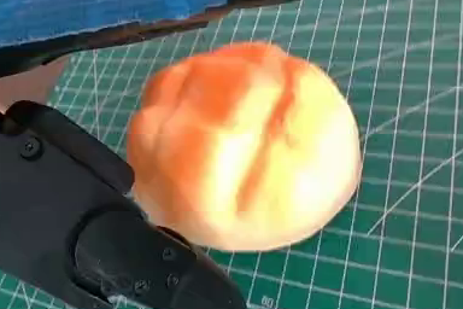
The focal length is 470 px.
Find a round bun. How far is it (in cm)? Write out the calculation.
Location: (242, 140)
Edges: (224, 47), (262, 249)
Size in the image = sqrt((262 - 224)^2 + (249 - 47)^2) = 206 px
Real size ≈ 6.5 cm
Depth = focal length * real size / size in the image = 470 * 6.5 / 206 = 14.8 cm
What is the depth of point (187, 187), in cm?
13.8
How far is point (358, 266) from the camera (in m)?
0.150
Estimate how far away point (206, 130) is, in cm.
13.9
